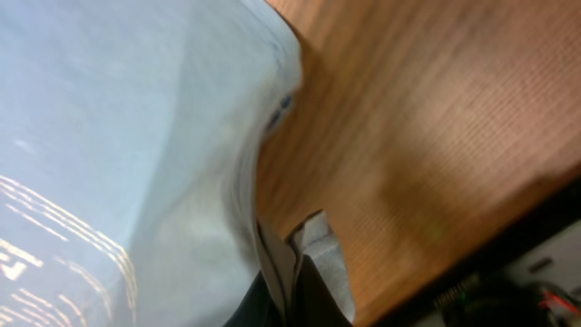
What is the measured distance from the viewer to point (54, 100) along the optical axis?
19.9 cm

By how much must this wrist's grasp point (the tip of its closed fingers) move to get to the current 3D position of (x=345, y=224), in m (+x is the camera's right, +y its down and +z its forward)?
(0.045, 0.013, 0.132)

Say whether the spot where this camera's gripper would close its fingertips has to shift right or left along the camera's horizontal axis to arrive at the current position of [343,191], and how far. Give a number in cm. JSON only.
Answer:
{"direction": "right", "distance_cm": 4.0}

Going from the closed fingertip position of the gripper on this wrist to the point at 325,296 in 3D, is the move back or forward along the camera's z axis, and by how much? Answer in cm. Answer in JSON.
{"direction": "back", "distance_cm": 3.0}

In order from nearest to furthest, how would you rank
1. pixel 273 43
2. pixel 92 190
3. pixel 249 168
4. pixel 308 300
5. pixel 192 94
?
1. pixel 308 300
2. pixel 273 43
3. pixel 192 94
4. pixel 249 168
5. pixel 92 190

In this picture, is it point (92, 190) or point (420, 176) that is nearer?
point (420, 176)

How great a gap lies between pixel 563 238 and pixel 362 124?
6.43 inches

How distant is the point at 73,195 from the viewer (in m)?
0.244

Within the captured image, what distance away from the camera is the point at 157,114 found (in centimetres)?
19.5

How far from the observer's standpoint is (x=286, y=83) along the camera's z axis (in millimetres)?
174

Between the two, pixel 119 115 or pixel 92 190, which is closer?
pixel 119 115

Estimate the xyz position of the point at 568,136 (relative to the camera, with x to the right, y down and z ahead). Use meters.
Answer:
(0.167, -0.015, 0.173)

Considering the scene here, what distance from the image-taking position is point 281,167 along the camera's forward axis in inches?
8.13

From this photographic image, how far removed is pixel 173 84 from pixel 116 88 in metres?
0.040

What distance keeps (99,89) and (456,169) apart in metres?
0.239

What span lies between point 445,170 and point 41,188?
314mm

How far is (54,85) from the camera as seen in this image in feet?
0.633

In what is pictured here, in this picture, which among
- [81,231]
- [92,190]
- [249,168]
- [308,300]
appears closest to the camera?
[308,300]

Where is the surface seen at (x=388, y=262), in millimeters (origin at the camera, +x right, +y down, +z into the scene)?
(83, 82, 242)

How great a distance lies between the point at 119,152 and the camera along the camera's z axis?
0.215m

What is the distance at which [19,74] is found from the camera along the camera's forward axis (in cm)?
19.1

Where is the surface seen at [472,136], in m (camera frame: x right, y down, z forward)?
(0.114, -0.016, 0.180)

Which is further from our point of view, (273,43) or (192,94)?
(192,94)

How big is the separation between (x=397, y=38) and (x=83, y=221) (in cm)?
28.6

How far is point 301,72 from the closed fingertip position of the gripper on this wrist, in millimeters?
116

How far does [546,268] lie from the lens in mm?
210

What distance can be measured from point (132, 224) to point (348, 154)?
19.2 centimetres
